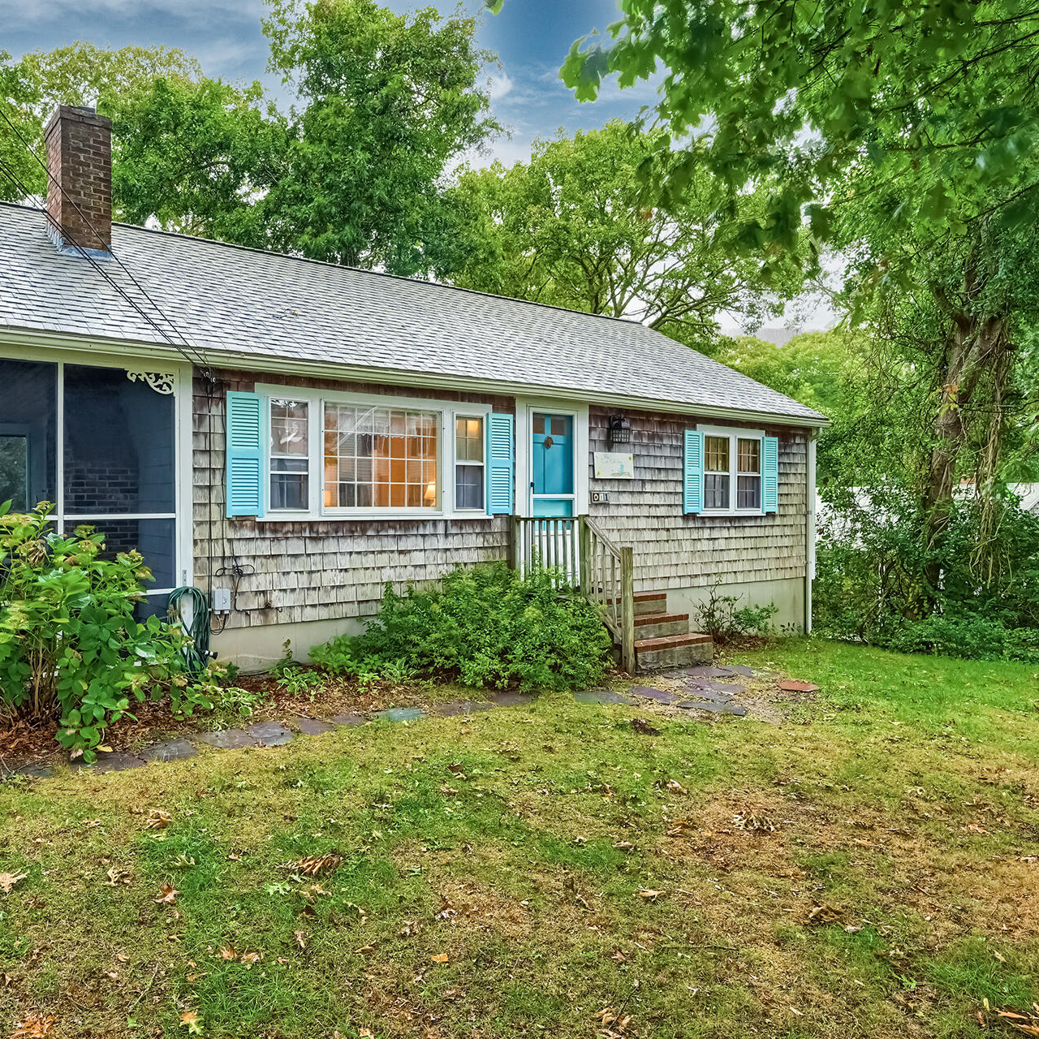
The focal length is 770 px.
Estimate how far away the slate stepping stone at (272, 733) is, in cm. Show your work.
Edges: (249, 735), (290, 730)
Real size ≈ 30.0 cm
Size in the image = √((290 - 249)² + (735 - 730)²) = 41 px
Distance = focal length × real size / size in the image = 770 × 30.0 / 41 = 563.4 cm
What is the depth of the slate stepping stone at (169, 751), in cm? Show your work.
Edges: (140, 756), (194, 745)
Real size ≈ 36.2 cm
Size in the image = √((194 - 140)² + (756 - 745)²) = 55 px
Distance = focal length × real size / size in the image = 770 × 36.2 / 55 = 506.8 cm
